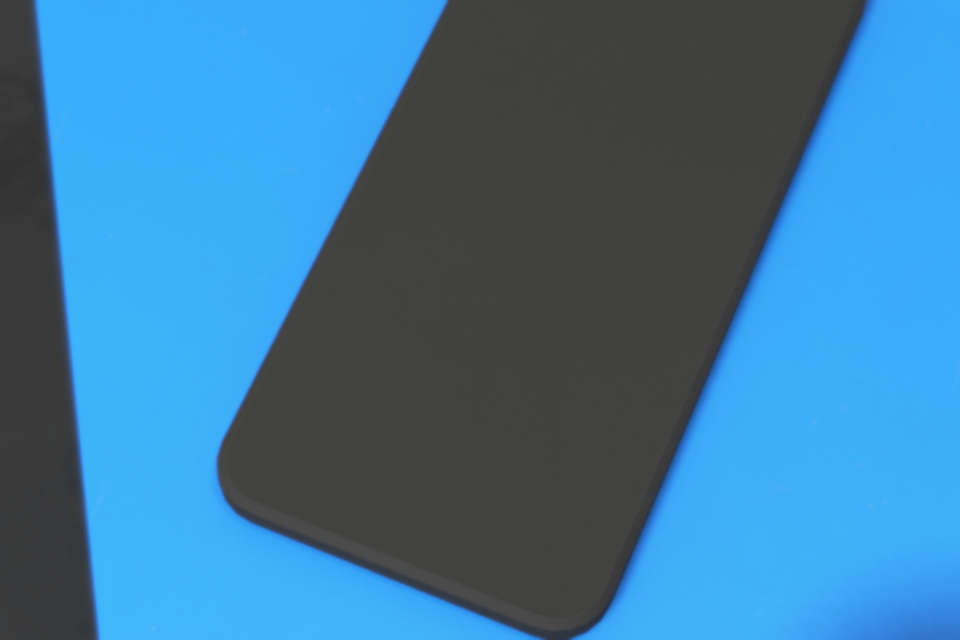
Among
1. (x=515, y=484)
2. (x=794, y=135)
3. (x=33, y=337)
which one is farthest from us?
(x=33, y=337)

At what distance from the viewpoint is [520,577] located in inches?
18.03

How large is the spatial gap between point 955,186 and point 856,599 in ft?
0.284

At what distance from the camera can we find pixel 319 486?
18.32 inches

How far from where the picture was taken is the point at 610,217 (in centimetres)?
49.0

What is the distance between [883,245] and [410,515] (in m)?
0.106

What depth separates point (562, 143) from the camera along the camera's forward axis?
497 mm

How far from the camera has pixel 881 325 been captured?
0.489 meters

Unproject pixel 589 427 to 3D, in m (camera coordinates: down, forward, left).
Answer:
(0.019, 0.471, -0.019)

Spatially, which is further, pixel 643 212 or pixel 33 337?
pixel 33 337

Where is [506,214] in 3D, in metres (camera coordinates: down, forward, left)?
(-0.020, 0.490, -0.005)

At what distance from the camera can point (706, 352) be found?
0.478 meters

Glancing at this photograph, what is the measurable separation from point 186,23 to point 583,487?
0.127 meters

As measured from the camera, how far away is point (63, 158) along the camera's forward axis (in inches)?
19.84

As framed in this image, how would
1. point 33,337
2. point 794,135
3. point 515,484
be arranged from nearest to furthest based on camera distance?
point 515,484, point 794,135, point 33,337

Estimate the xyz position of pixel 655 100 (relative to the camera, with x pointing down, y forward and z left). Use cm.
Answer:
(-4.2, 50.1, -3.3)

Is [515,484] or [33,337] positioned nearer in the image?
[515,484]

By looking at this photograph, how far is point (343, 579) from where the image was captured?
46.6cm

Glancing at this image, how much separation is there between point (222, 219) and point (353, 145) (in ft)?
0.096

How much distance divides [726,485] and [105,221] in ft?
0.415

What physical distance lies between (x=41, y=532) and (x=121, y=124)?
0.468 metres

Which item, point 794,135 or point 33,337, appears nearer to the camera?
point 794,135

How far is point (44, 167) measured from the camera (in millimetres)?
1020
